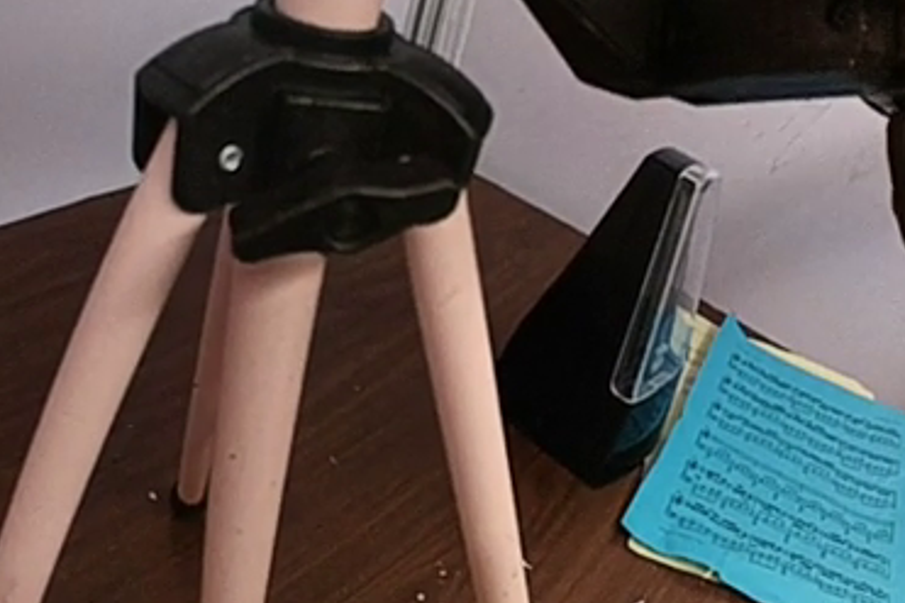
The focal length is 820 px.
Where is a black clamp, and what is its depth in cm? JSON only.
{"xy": [335, 140], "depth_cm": 13.9}
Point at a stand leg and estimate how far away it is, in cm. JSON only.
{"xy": [445, 272], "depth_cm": 16.3}
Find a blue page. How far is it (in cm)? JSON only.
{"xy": [786, 482], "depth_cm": 54.1}
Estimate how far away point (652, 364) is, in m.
0.484
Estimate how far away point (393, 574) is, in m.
0.407
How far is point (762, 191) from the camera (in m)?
0.734
